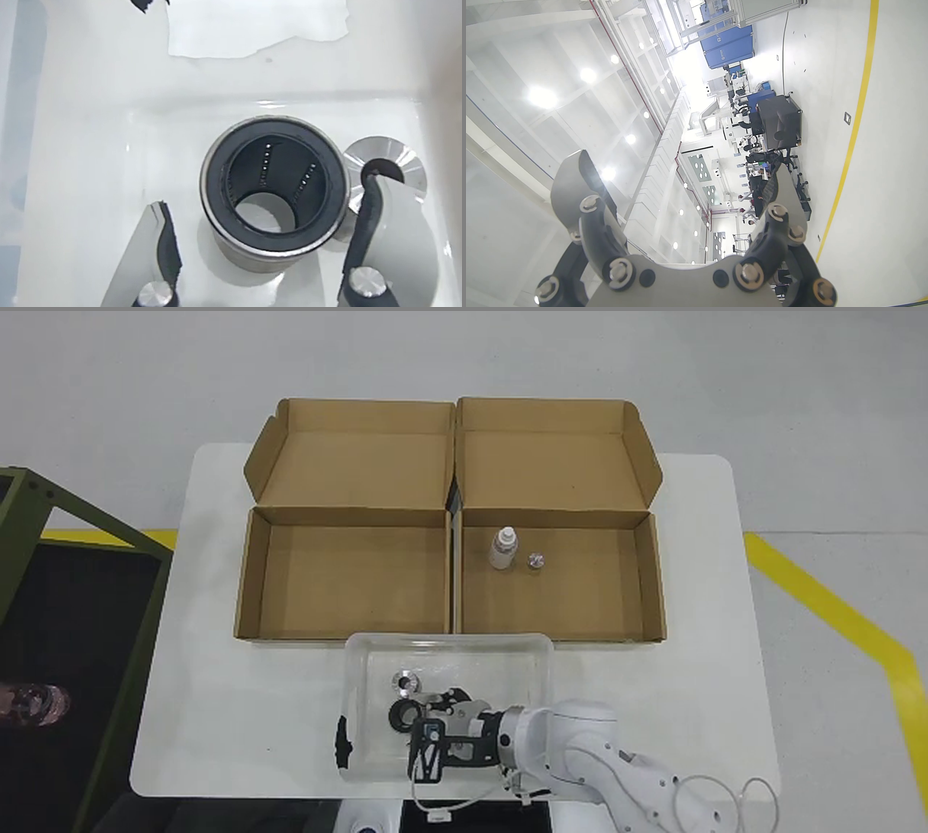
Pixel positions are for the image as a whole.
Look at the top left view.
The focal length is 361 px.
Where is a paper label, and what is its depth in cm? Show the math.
Pixel: (258, 6)
Edge pixels: (170, 3), (345, 3)
Span in pixels = 345 - 170 = 175 px
Actual span ≈ 7.0 cm
Distance = focal length · actual span / span in pixels = 361 · 7.0 / 175 = 14.4 cm
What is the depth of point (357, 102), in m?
0.210
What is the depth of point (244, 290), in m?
0.180
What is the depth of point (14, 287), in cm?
9.4
